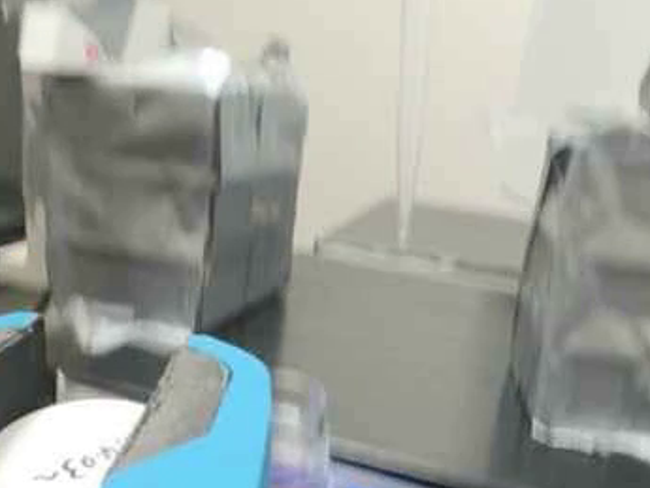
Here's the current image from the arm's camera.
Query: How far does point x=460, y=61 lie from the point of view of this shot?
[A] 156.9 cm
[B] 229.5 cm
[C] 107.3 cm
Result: [C]
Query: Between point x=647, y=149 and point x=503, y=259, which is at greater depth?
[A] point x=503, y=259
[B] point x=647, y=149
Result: [A]
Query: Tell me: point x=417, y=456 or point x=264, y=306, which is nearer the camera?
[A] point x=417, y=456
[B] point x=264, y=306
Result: [A]
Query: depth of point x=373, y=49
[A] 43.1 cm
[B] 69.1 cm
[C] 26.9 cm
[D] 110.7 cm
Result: [D]
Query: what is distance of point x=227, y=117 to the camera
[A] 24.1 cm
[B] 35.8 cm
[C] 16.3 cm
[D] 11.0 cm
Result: [B]
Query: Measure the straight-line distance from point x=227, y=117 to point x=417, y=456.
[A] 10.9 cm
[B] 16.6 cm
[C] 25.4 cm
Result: [B]
